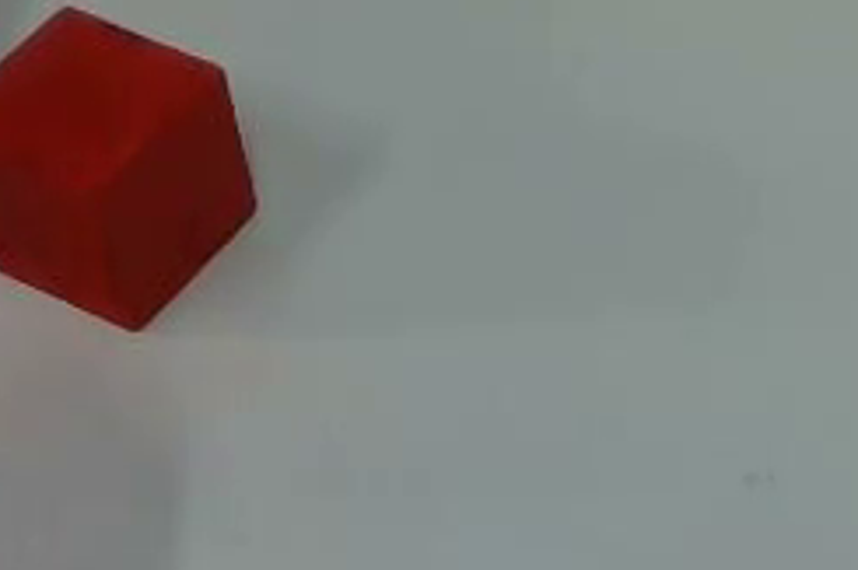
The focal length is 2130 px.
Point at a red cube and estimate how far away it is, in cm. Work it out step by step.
Location: (96, 166)
Opposite edges: (1, 64), (204, 267)
Span in pixels = √((204 − 1)² + (267 − 64)²) = 287 px
Real span ≈ 6.7 cm
Distance from the camera = focal length × real span ÷ span in pixels = 2130 × 6.7 ÷ 287 = 49.7 cm
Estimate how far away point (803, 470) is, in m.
0.490
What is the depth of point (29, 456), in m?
0.500
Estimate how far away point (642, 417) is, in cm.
50.1
